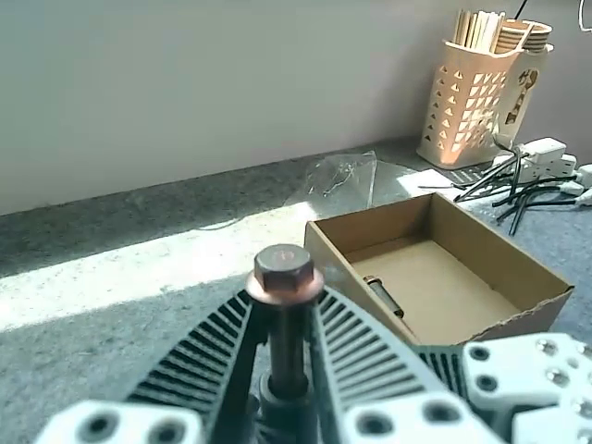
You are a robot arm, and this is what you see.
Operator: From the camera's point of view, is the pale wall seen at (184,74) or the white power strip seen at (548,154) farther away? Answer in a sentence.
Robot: Between the white power strip seen at (548,154) and the pale wall seen at (184,74), the more distant from the lens is the white power strip.
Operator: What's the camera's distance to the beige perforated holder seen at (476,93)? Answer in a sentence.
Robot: Judging by eye, the beige perforated holder seen at (476,93) is 21.9 inches from the camera.
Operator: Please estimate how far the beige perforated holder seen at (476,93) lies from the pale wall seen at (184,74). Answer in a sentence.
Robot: distance from the beige perforated holder seen at (476,93) to the pale wall seen at (184,74) is roughly 14.8 inches
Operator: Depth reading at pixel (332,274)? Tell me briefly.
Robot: Pixel (332,274) is at a depth of 13.3 inches.
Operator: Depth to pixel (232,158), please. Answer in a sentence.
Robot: In this image, the depth of pixel (232,158) is roughly 21.0 inches.
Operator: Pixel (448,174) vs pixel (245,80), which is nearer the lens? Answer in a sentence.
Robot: Between pixel (245,80) and pixel (448,174), the nearer to the camera turns out to be pixel (245,80).
